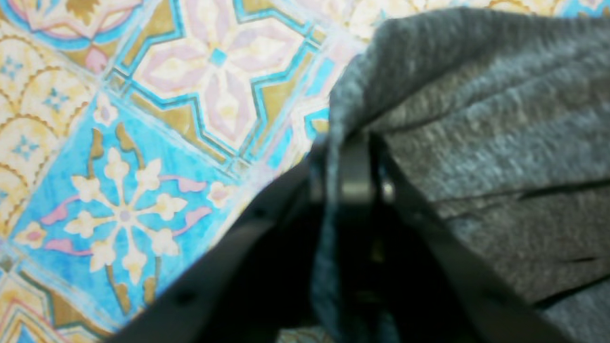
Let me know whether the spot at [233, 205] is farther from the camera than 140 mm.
yes
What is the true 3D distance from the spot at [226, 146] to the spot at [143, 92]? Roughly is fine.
51 mm
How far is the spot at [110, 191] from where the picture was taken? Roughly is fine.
197 mm
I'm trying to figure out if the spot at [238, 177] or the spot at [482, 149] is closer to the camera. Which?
the spot at [482, 149]
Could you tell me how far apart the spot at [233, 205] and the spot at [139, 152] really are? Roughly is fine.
55 mm
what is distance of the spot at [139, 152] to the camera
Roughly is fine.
196 mm
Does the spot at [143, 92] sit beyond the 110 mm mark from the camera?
yes
